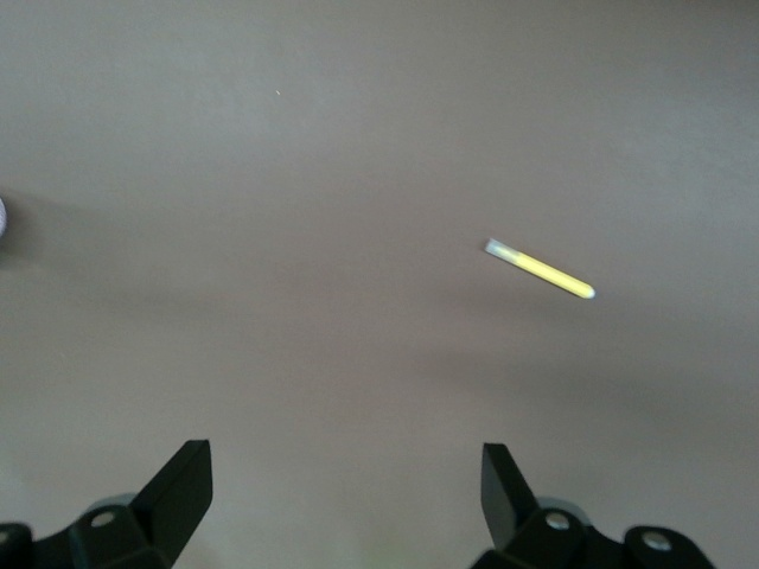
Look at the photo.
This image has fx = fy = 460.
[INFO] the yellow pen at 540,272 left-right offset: right by 192 millimeters
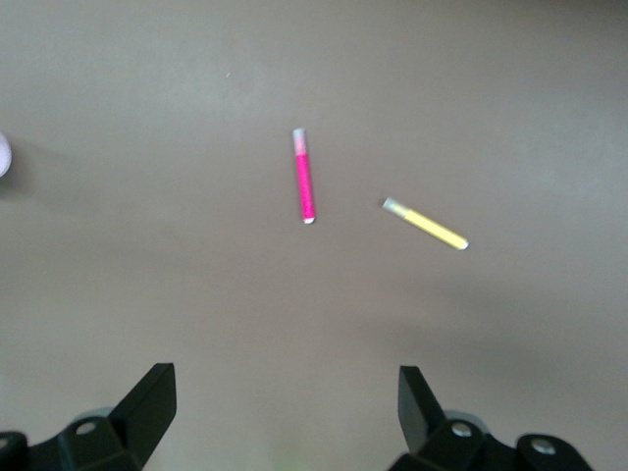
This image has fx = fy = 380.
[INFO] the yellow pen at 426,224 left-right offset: right by 171 millimeters
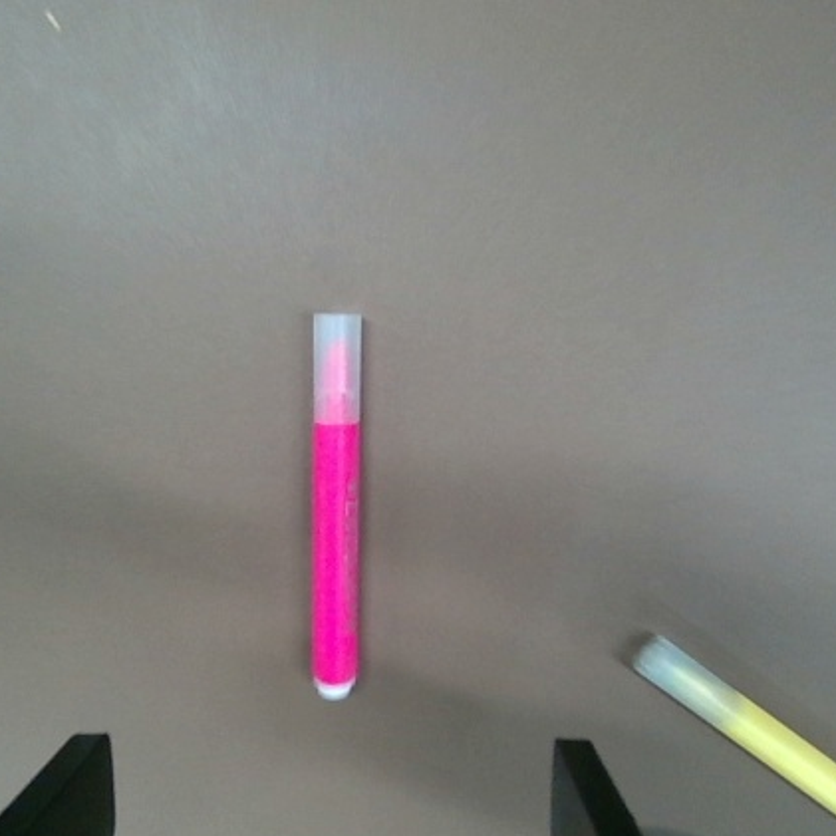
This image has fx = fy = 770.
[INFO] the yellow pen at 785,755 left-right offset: right by 151 millimeters
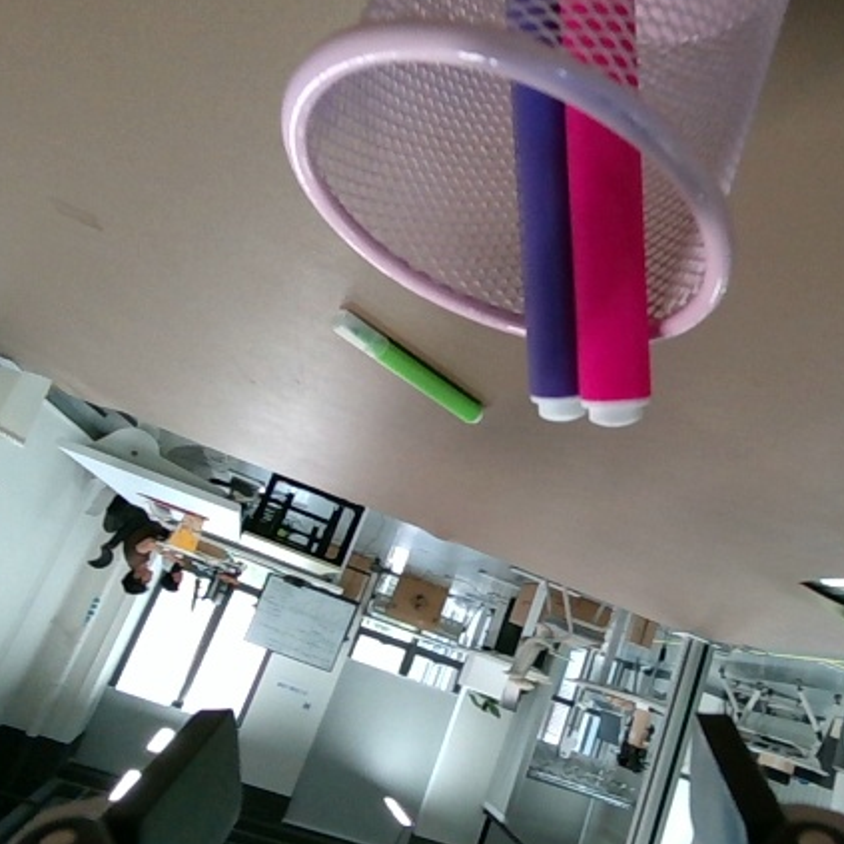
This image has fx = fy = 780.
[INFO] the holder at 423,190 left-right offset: left by 13 millimeters
